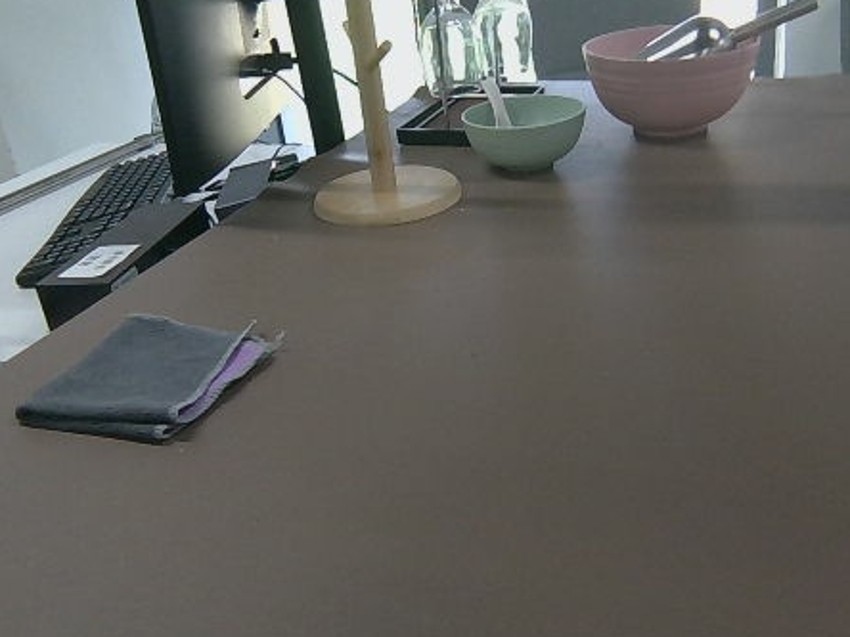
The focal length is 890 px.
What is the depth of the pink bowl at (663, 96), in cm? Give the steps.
True size ≈ 16.9 cm
Opposite edges: (589, 71), (742, 93)
Apparent size = sqrt((742 - 589)^2 + (93 - 71)^2) = 155 px
Depth = focal length * true size / apparent size = 890 * 16.9 / 155 = 97.0 cm
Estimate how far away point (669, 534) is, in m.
0.428
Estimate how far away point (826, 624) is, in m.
0.370
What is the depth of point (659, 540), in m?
0.424
